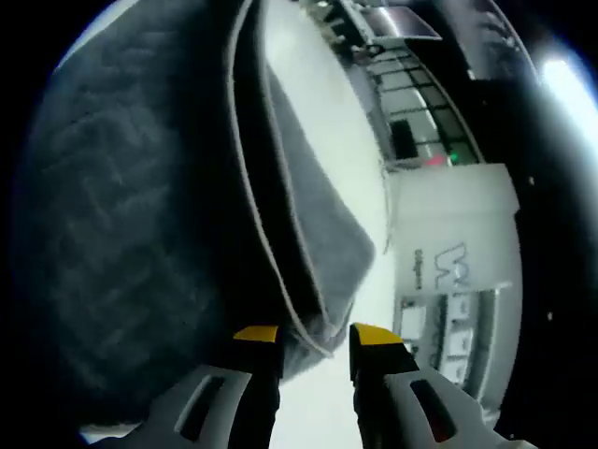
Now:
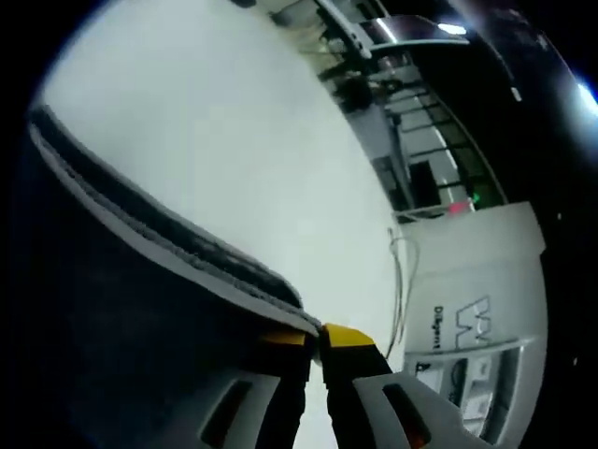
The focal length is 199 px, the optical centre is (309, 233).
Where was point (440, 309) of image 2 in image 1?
[420, 252]
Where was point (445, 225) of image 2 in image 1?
[423, 178]
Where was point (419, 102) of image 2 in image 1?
[400, 64]
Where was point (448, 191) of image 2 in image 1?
[426, 147]
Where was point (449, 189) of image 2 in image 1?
[427, 146]
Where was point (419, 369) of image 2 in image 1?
[403, 305]
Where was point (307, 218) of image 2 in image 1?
[346, 130]
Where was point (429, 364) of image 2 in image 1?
[412, 301]
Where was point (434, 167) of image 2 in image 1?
[413, 126]
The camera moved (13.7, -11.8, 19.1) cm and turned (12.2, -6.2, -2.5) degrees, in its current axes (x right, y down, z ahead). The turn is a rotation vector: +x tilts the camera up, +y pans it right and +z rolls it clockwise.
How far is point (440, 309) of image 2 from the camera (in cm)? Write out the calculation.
In image 1: (420, 252)
Lens distortion: too large to triangulate
Depth ≈ 201.4 cm
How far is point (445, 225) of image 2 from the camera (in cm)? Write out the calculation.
In image 1: (423, 178)
Lens distortion: too large to triangulate
Depth ≈ 228.5 cm
